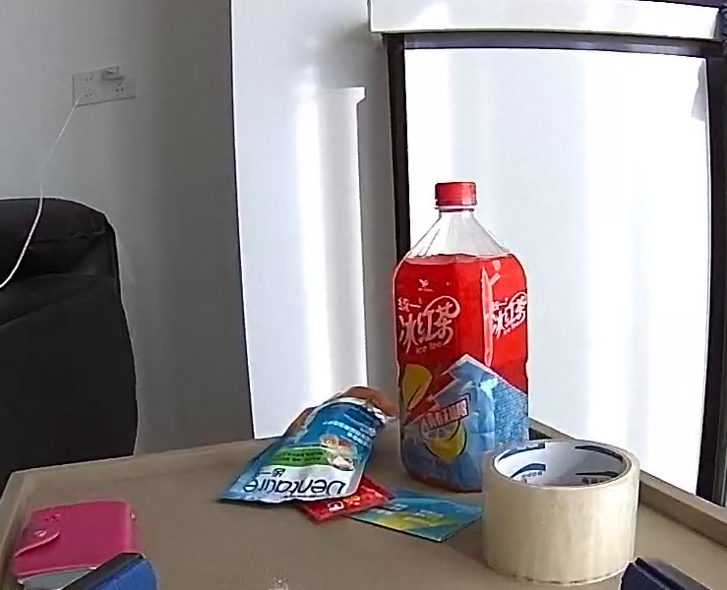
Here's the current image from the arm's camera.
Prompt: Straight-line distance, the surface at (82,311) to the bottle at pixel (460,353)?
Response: Roughly 105.6 centimetres.

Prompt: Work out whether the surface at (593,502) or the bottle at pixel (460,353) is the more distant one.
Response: That would be the bottle at pixel (460,353).

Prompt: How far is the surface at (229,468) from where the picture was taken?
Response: Maybe 56.2 centimetres.

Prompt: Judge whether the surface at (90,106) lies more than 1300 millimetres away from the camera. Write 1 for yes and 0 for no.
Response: 1

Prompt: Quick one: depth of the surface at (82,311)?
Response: 134.4 centimetres or so.

